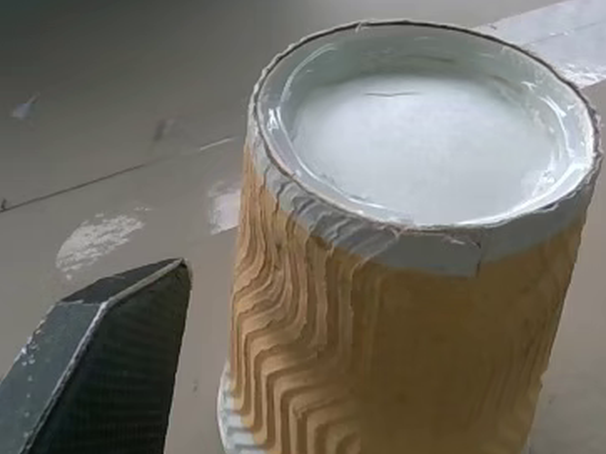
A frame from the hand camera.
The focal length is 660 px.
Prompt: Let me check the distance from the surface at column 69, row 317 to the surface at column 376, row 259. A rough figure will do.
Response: 4 cm.

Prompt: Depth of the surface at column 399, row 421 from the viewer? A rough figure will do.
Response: 10 cm.

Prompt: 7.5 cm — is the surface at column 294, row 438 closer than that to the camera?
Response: No.

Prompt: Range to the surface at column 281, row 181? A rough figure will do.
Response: 9 cm.

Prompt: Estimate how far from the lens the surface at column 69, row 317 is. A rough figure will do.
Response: 8 cm.

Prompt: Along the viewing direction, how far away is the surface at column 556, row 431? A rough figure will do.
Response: 14 cm.

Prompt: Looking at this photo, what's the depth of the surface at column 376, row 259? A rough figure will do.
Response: 9 cm.

